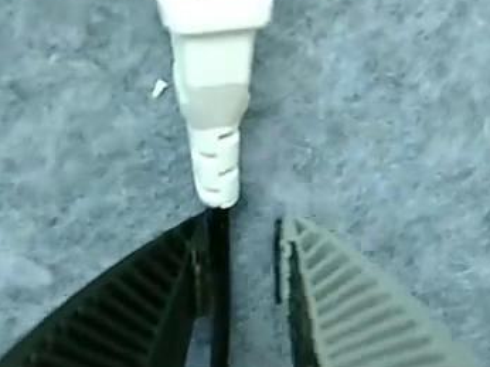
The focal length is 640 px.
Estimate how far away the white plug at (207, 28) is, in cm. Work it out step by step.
Actual span ~ 1.4 cm
Endpoints: (170, 37), (271, 15)
Span in pixels = sqrt((271 - 170)**2 + (37 - 15)**2) = 103 px
Depth = focal length * actual span / span in pixels = 640 * 1.4 / 103 = 8.7 cm
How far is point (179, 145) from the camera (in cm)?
11.4
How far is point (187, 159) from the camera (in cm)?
11.5
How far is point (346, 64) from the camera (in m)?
0.11
